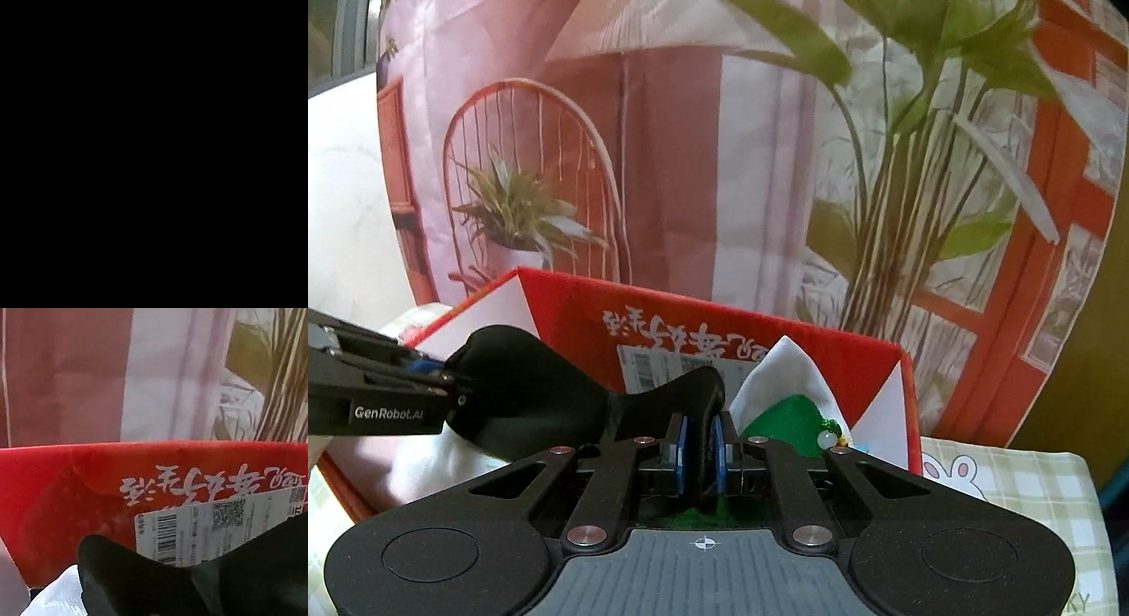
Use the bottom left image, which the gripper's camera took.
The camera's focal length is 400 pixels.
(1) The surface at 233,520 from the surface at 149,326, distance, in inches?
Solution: The distance is about 6.9 in.
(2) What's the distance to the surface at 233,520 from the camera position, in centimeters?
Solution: I'd estimate 27.0 cm.
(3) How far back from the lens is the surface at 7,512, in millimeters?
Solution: It's about 219 mm away.
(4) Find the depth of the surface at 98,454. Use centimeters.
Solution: 21.8 cm or so.
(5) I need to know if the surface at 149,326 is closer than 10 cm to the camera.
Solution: Nope.
